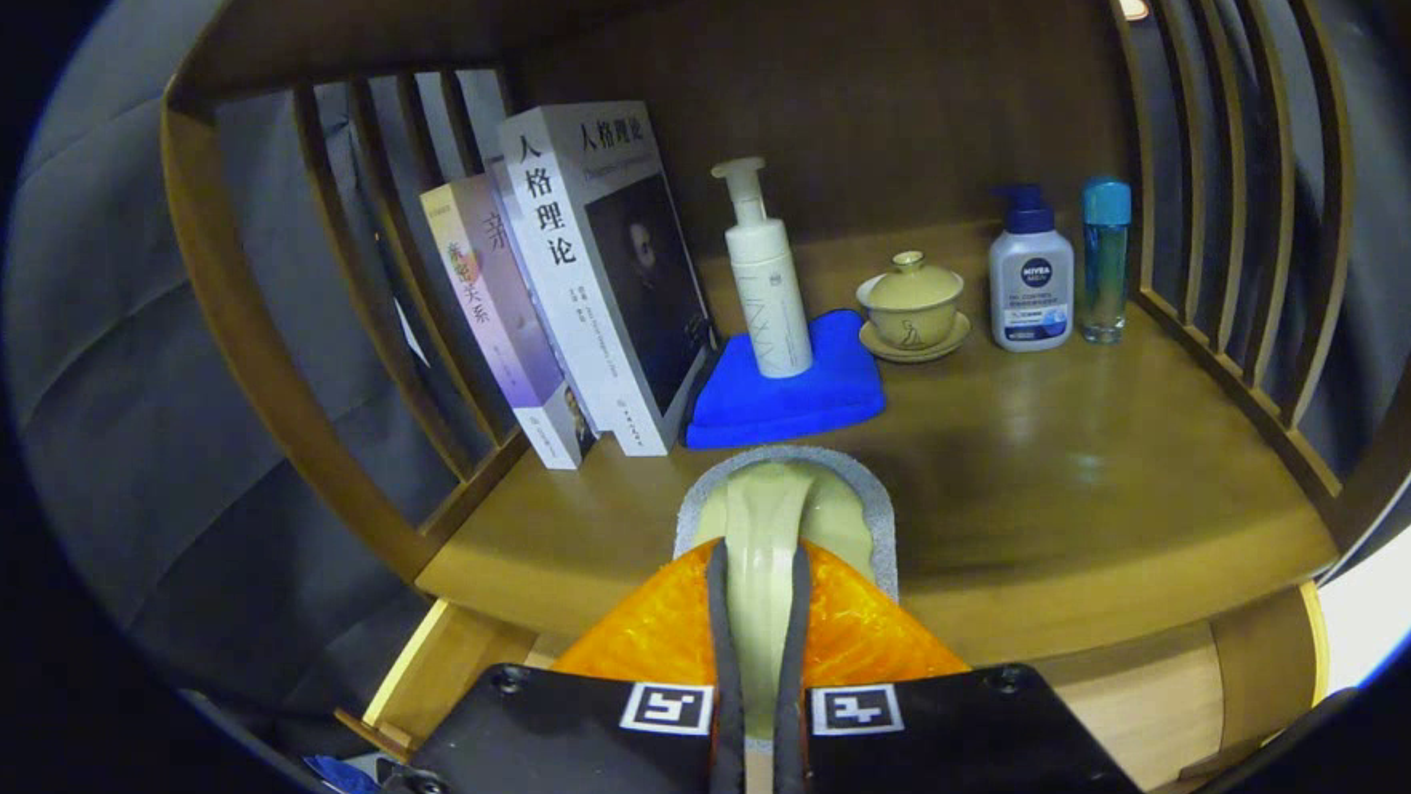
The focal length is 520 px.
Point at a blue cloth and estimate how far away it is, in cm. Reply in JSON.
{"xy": [754, 410], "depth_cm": 33.4}
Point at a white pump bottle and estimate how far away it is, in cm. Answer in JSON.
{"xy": [762, 258], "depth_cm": 34.2}
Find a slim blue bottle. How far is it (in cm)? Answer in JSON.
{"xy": [1103, 282], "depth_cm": 32.0}
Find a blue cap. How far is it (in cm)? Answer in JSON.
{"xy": [1103, 194], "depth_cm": 28.5}
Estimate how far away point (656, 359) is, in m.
0.346
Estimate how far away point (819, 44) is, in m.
0.349
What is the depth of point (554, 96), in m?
0.399
